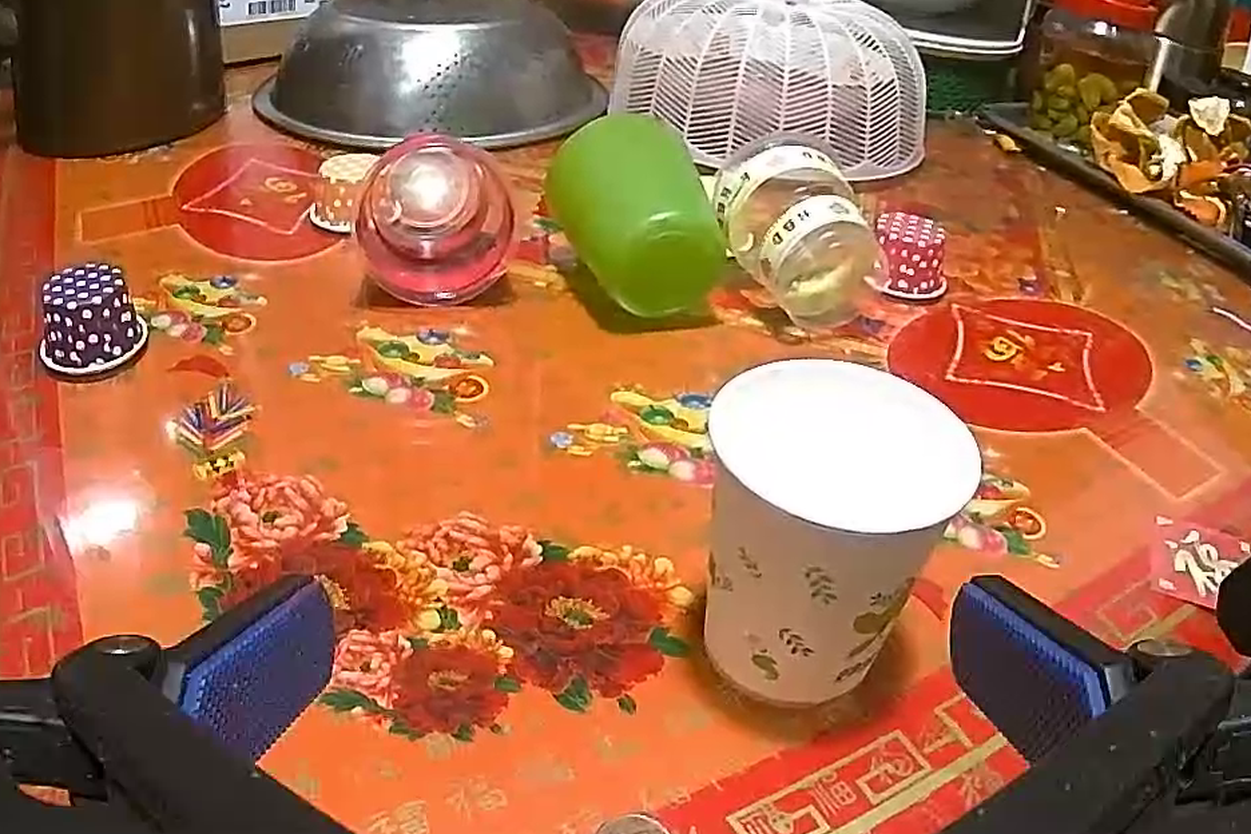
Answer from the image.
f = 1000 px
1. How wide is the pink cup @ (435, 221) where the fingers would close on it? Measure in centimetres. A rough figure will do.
7 centimetres.
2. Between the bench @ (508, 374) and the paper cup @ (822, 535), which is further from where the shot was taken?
The bench.
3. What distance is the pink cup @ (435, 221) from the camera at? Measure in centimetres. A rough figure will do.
43 centimetres.
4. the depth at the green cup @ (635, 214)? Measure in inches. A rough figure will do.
17 inches.
